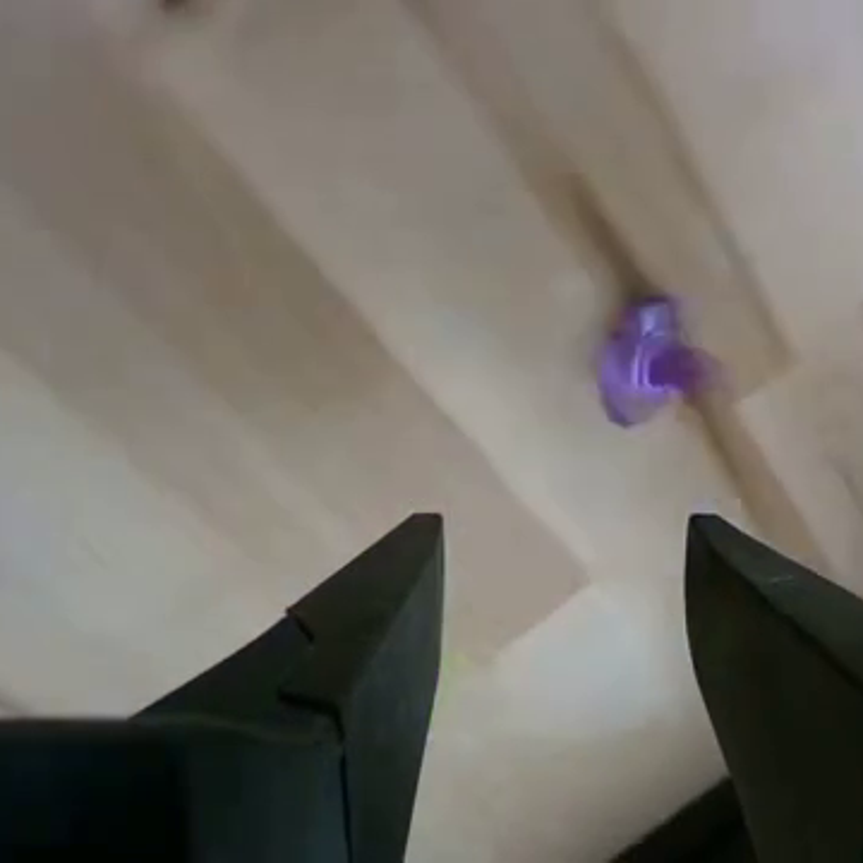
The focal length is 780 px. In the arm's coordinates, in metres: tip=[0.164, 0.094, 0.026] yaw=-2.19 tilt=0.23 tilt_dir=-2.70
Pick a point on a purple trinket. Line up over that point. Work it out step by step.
Purple trinket: pixel (643, 367)
Where the gripper would land: (521, 436)
Offset right in the image: about 0.023 m
Offset up in the image: about 0.010 m
Image right, in the arm's axes = (cos(yaw), sin(yaw)) = (cos(-2.19), sin(-2.19)) = (-0.580, -0.814)
Image up, in the arm's axes = (-sin(yaw), cos(yaw)) = (0.814, -0.580)
Move = offset right * image right + offset up * image up = 0.023 * (-0.580, -0.814) + 0.010 * (0.814, -0.580) = (-0.005, -0.025) m
Target = tip + move = (0.164, 0.094) + (-0.005, -0.025) = (0.159, 0.069) m
Length of the move = sqrt((-0.005)^2 + (-0.025)^2) = 0.025 m
Lined up to begin with (within 0.02 m)? 0.025 >= 0.02, so no
